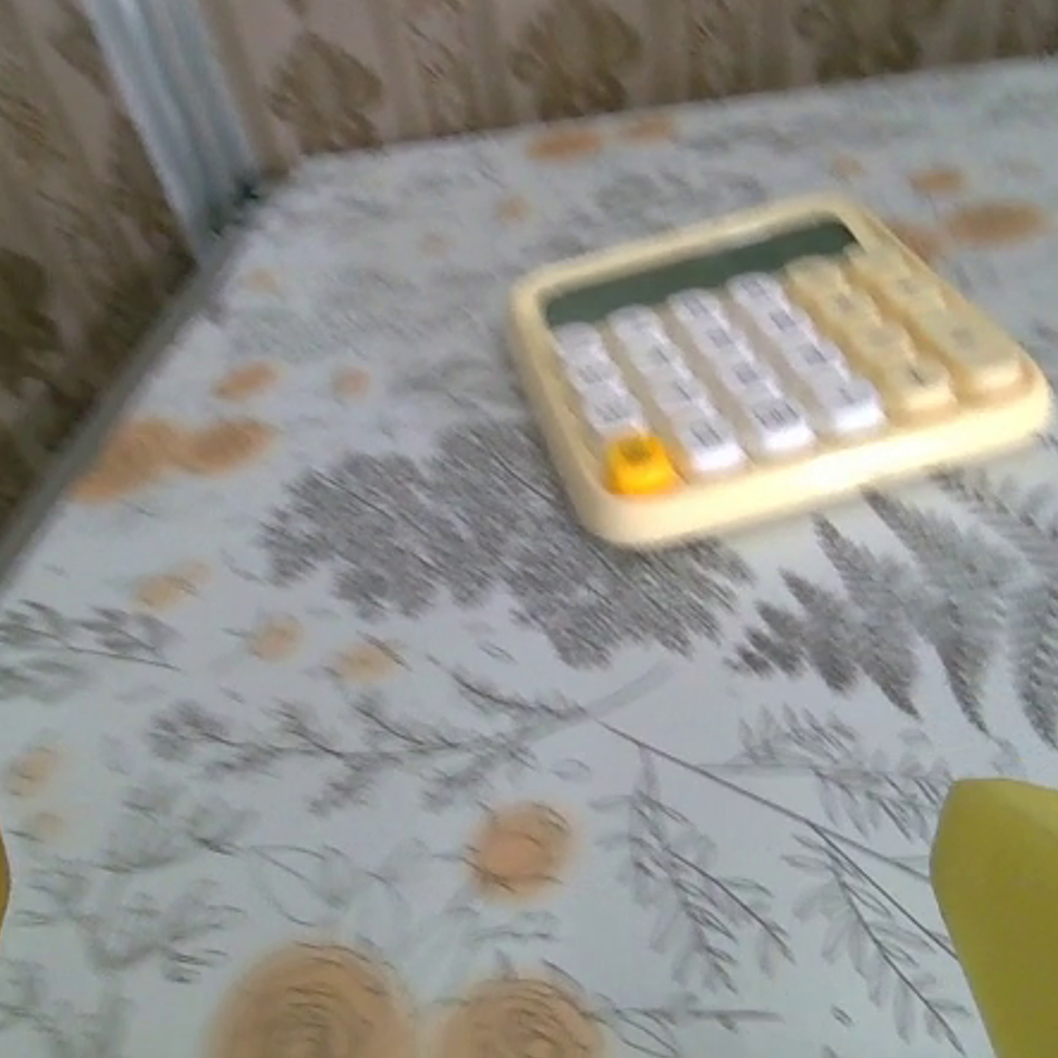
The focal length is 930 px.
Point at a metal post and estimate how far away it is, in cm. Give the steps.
Location: (156, 65)
Edges: (121, 90), (216, 52)
Span in the image = sqrt((216 - 121)**2 + (90 - 52)**2) = 102 px
Physical span ~ 5.8 cm
Distance = focal length * physical span / span in the image = 930 * 5.8 / 102 = 52.9 cm
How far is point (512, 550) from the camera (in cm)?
25.8
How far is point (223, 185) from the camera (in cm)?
54.7
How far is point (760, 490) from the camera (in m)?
0.232
